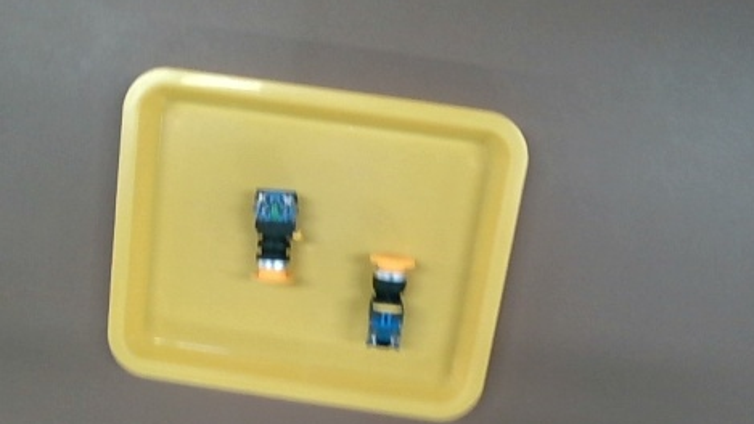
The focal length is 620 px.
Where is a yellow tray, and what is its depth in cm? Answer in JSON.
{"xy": [420, 180], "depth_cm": 53.5}
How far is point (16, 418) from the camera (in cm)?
60.3
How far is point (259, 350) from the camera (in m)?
0.57
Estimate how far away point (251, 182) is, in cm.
54.4
